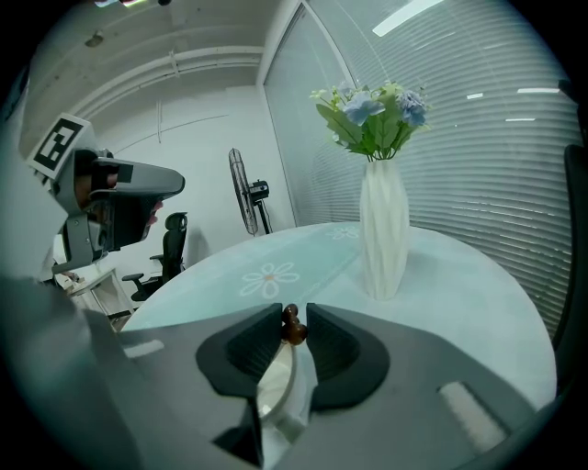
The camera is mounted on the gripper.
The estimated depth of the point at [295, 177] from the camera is 130.9 centimeters.
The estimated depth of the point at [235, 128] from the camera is 136.5 centimeters.
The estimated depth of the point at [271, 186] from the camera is 157.7 centimeters.
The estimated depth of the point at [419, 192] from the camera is 40.6 centimeters.
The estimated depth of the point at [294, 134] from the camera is 105.2 centimeters.
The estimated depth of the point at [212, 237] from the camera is 151.0 centimeters.
